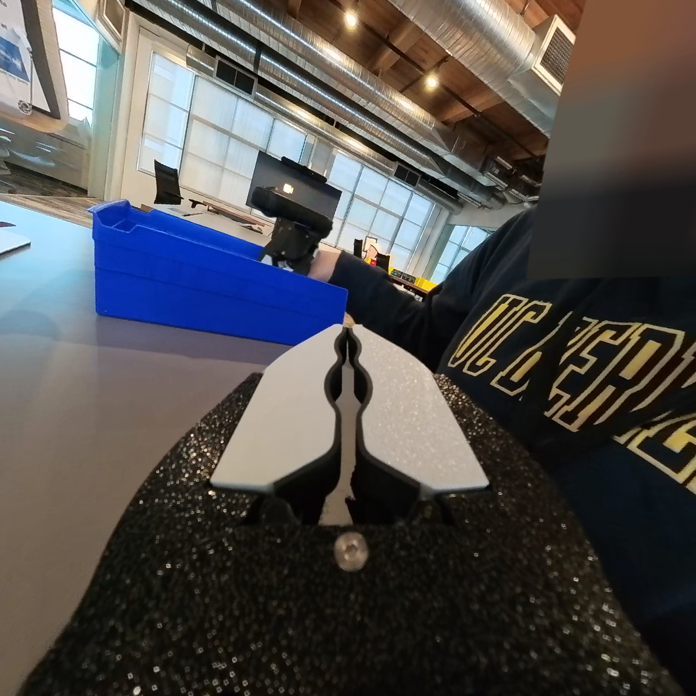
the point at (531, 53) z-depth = 2.27 m
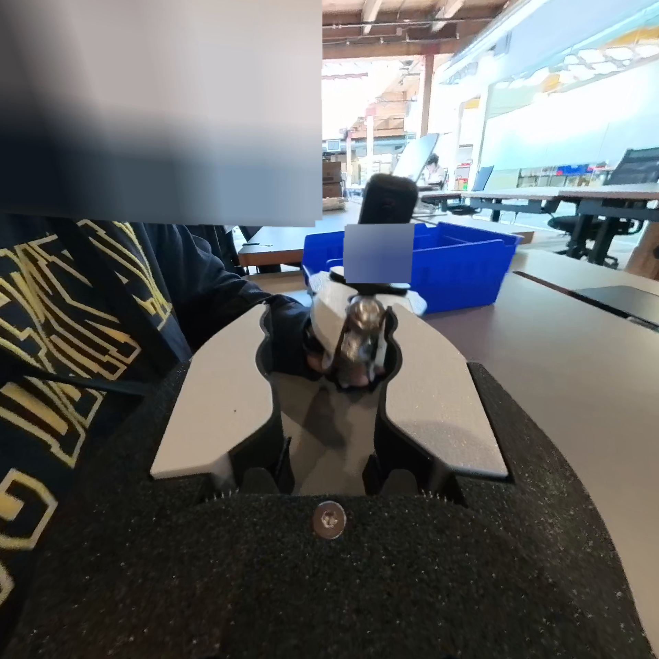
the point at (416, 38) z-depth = 4.66 m
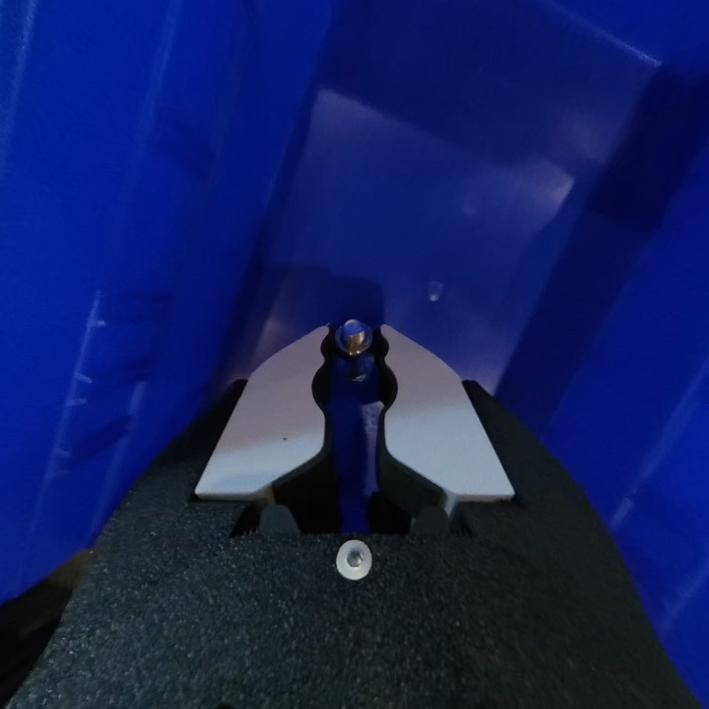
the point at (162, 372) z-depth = 0.11 m
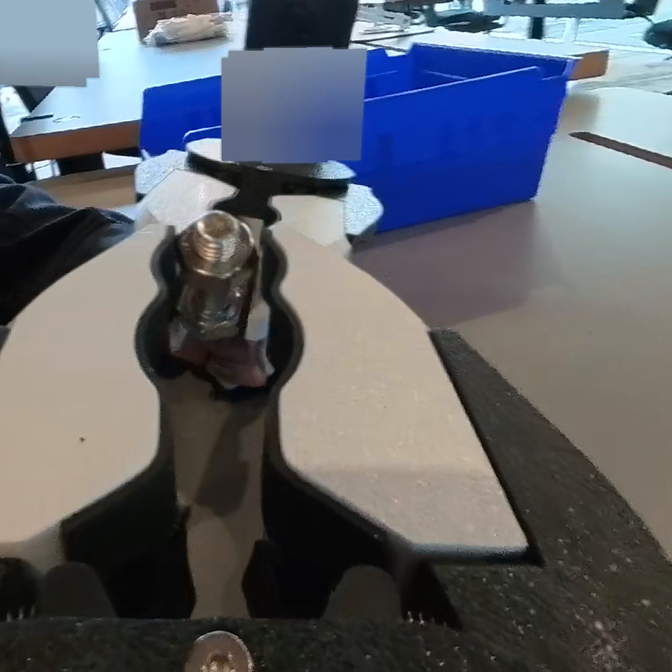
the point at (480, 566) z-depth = 0.07 m
